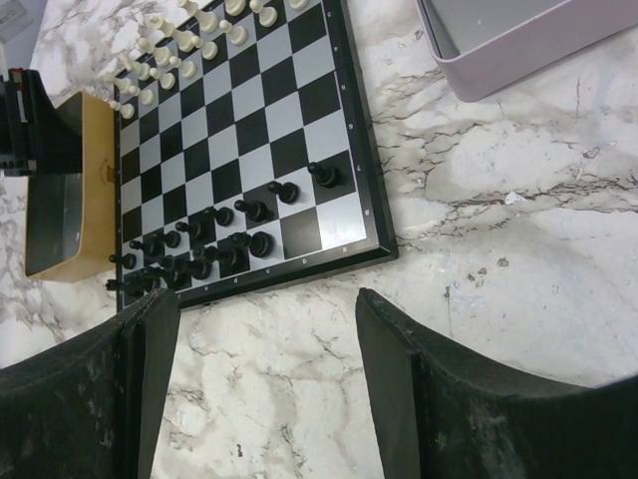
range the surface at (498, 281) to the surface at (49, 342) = 49.2 centimeters
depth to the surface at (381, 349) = 11.2 centimeters
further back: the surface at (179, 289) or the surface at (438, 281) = the surface at (179, 289)
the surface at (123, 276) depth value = 40.5 centimeters
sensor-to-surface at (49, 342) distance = 48.6 centimeters
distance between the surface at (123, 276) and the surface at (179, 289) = 8.4 centimeters
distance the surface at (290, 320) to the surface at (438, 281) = 11.1 centimeters
